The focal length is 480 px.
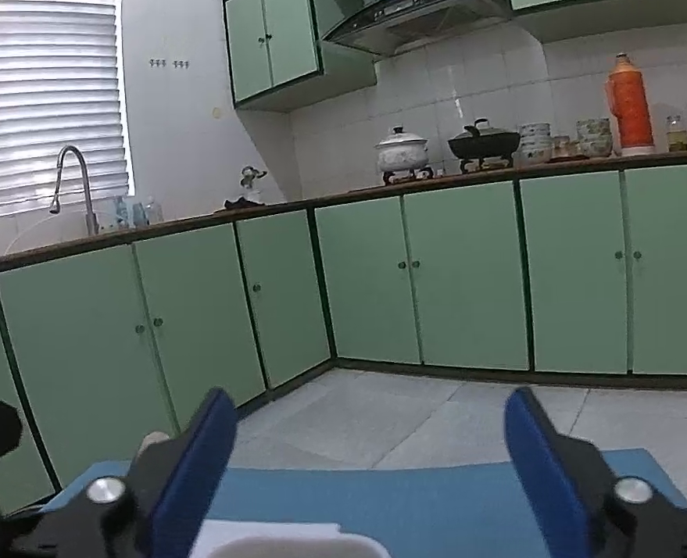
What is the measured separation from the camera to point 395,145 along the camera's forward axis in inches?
78.33

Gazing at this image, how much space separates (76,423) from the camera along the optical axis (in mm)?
1265

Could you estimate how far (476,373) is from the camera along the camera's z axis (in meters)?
1.784

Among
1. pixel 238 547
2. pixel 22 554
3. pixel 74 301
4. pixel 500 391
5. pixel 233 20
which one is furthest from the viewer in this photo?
pixel 233 20

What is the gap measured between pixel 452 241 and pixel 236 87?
146.9 cm

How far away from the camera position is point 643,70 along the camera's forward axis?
154.9 centimetres

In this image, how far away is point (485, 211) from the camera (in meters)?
1.609

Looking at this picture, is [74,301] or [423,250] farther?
[423,250]

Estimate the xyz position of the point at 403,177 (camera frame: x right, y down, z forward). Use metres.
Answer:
(0.258, -0.442, 2.038)

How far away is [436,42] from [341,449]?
1856 millimetres

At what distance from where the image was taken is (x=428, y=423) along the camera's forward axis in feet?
4.995

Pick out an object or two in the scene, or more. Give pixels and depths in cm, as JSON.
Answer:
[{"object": "blue mat", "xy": [463, 513], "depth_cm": 33.1}]

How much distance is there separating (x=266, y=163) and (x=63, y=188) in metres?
1.193

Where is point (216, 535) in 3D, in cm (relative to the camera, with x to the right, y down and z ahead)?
(-5.5, 10.8, 17.8)

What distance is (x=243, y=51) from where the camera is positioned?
7.516ft

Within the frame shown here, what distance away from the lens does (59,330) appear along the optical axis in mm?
1245

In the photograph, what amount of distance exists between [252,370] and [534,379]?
106.9 centimetres

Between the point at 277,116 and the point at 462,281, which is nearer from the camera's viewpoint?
the point at 462,281
